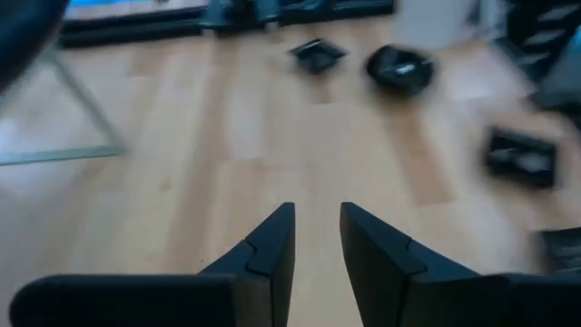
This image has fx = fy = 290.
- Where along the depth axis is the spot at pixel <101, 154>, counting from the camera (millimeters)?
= 338
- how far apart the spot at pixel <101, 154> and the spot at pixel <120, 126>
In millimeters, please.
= 48
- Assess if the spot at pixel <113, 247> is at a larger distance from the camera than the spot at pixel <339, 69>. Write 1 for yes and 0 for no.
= 0
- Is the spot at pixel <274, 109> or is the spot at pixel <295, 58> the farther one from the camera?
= spot at pixel <295, 58>
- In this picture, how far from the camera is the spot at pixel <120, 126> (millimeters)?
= 369
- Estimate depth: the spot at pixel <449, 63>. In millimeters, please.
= 393
